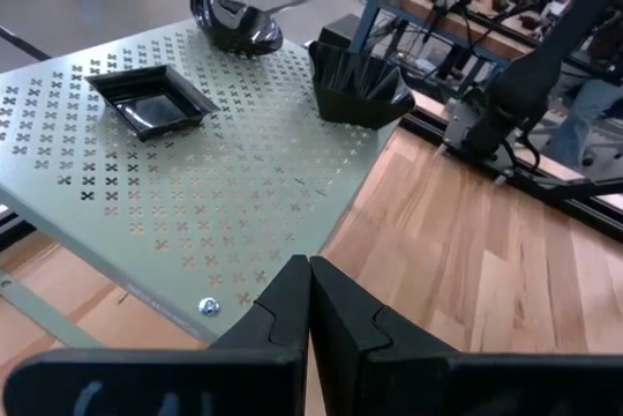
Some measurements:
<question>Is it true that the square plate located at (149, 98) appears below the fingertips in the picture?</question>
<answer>No.</answer>
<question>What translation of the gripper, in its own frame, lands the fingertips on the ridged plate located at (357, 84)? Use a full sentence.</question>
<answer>Move the gripper 2.1 inches to the right, 1.9 inches up and 9.2 inches forward.</answer>
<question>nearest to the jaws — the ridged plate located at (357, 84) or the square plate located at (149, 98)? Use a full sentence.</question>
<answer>Considering the ridged plate located at (357, 84) and the square plate located at (149, 98), the one nearest the gripper tips turns out to be the square plate.</answer>
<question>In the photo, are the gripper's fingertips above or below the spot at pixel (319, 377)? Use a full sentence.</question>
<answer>The gripper's fingertips appear above the spot at pixel (319, 377) in the photo.</answer>
